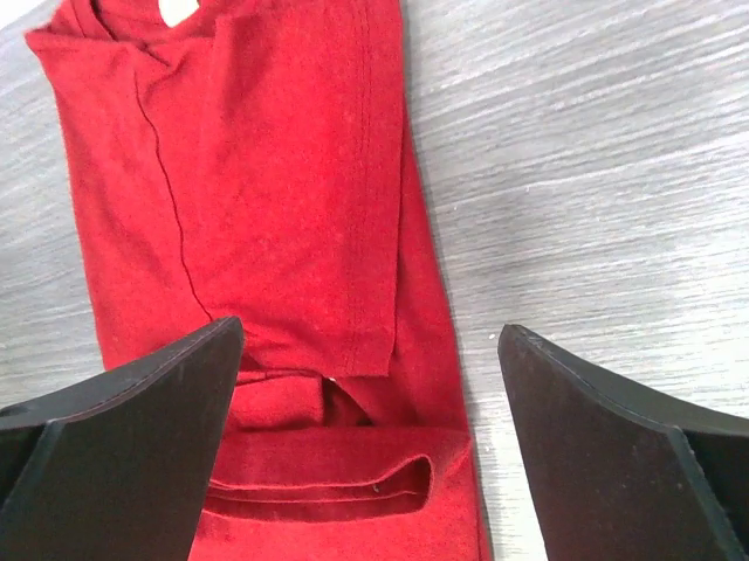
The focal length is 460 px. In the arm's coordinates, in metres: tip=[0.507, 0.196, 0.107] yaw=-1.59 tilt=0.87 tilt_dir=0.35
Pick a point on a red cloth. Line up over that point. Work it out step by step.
Red cloth: pixel (242, 163)
Where the gripper would land: (436, 305)
Gap right in the picture ≈ -0.105 m
Gap up in the picture ≈ 0.073 m
Picture right, in the arm's axes = (cos(yaw), sin(yaw)) = (cos(-1.59), sin(-1.59)) = (-0.019, -1.000)
Picture up, in the arm's axes = (-sin(yaw), cos(yaw)) = (1.000, -0.019)
Move = gap right · picture right + gap up · picture up = -0.105 · (-0.019, -1.000) + 0.073 · (1.000, -0.019) = (0.075, 0.104) m
New position = tip + move = (0.507, 0.196) + (0.075, 0.104) = (0.582, 0.300) m
Distance to move = √(0.075² + 0.104²) = 0.128 m
Lined up to begin with (within 0.02 m)? 0.128 ≥ 0.02, so no
